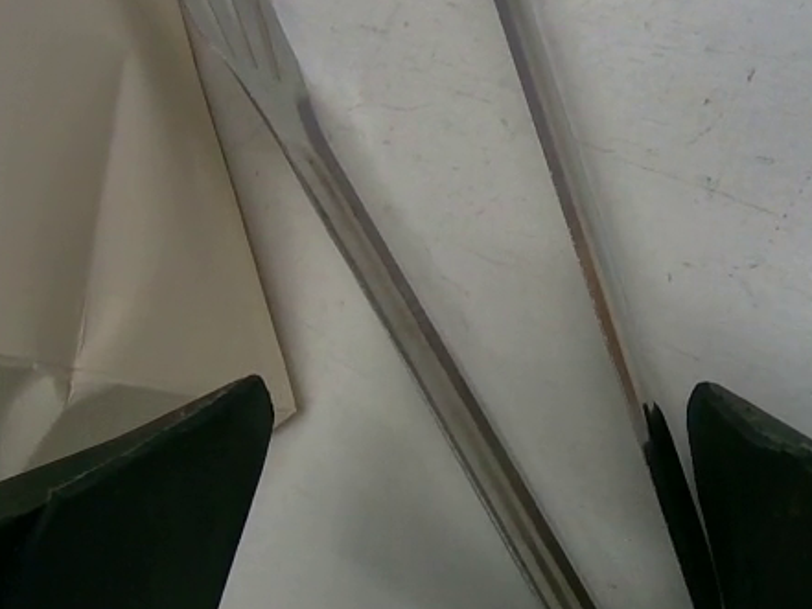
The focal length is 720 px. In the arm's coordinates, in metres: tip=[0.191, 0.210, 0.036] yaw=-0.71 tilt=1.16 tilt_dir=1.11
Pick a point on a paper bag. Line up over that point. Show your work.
Paper bag: pixel (91, 298)
Going straight down, the gripper lands at: (529, 409)
Error right in the image ≈ -0.078 m
Error up in the image ≈ 0.021 m
Image right, in the arm's axes = (cos(yaw), sin(yaw)) = (cos(-0.71), sin(-0.71)) = (0.758, -0.652)
Image up, in the arm's axes = (-sin(yaw), cos(yaw)) = (0.652, 0.758)
Move = error right × image right + error up × image up = -0.078 × (0.758, -0.652) + 0.021 × (0.652, 0.758) = (-0.045, 0.067) m
Target = tip + move = (0.191, 0.210) + (-0.045, 0.067) = (0.146, 0.277) m
Length of the move = √((-0.045)² + 0.067²) = 0.081 m
Already lined up (within 0.02 m)? 0.081 ≥ 0.02, so no
